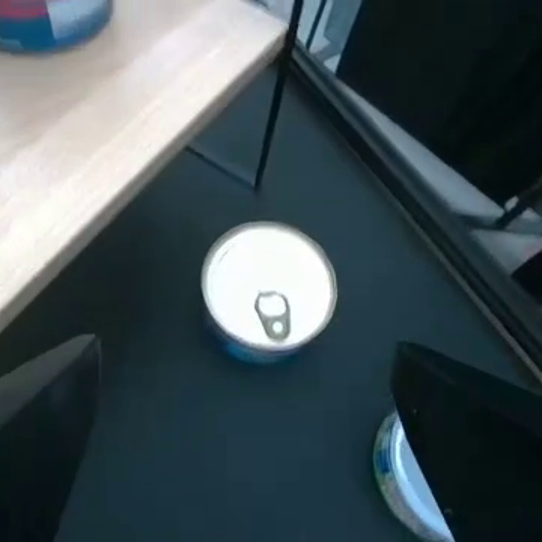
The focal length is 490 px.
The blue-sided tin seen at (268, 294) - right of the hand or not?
Yep.

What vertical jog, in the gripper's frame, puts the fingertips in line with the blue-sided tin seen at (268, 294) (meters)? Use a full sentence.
The TCP, moving up or down in the gripper's own frame to center on the blue-sided tin seen at (268, 294), needs to go 0.063 meters down.

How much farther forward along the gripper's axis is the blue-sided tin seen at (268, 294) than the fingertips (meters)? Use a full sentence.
To be level with the blue-sided tin seen at (268, 294), the gripper must still advance 0.185 meters.

